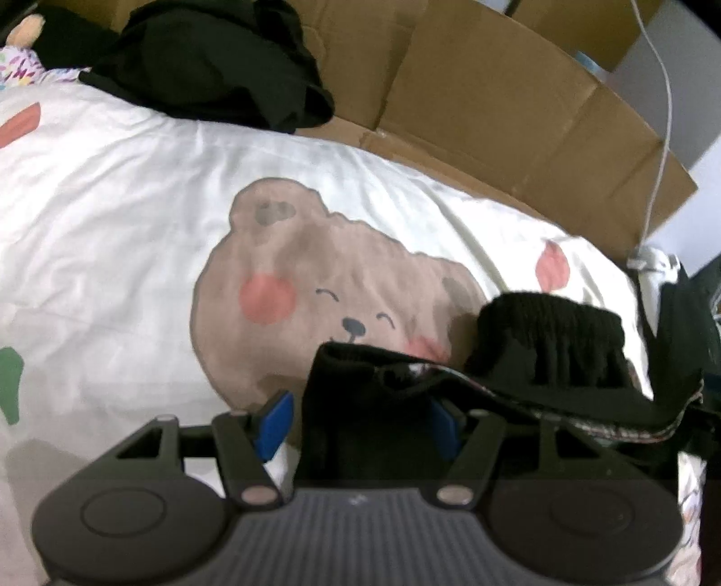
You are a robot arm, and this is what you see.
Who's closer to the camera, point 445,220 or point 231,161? point 231,161
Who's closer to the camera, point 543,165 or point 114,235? point 114,235
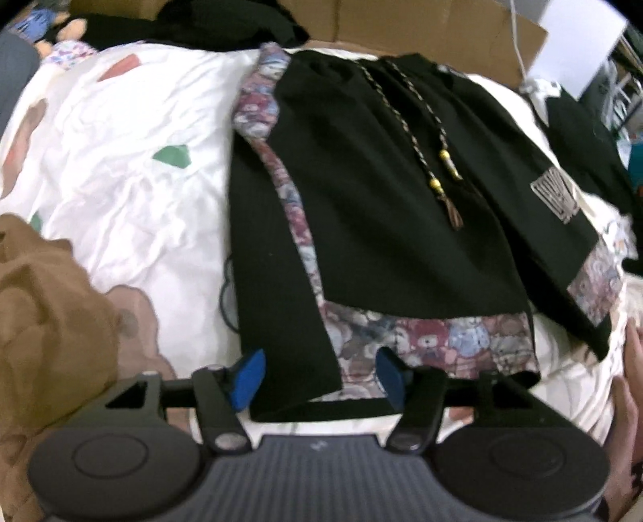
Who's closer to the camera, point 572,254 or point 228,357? point 228,357
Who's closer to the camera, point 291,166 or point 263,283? point 263,283
